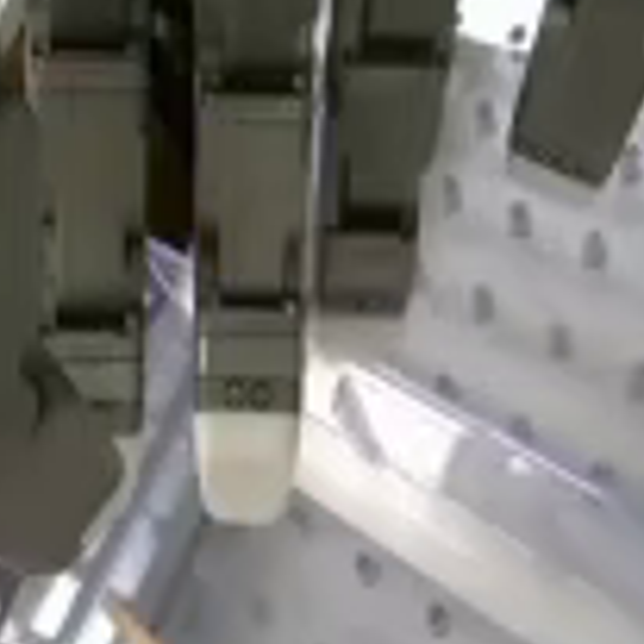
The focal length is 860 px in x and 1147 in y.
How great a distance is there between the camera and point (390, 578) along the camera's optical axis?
26.1cm

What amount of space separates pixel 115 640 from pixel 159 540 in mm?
30

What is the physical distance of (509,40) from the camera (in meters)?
0.322

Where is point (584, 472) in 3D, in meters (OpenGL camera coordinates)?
(0.075, -0.033, -0.257)

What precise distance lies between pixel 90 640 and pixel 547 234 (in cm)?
18.4

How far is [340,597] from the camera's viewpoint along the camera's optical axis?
0.264 m

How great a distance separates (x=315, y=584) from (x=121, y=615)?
0.226 feet

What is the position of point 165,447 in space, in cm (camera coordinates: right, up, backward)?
(-5.7, -3.4, -30.6)

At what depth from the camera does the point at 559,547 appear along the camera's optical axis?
24.5 centimetres

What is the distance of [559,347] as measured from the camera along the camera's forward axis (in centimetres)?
27.3

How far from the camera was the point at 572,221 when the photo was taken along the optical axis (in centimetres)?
28.7

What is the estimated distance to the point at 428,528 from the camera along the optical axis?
0.261 metres

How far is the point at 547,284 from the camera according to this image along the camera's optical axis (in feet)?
0.923

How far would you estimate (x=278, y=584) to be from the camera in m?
0.273

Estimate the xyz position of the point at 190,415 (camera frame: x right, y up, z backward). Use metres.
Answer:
(-0.048, -0.026, -0.308)

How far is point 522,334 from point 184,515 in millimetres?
120
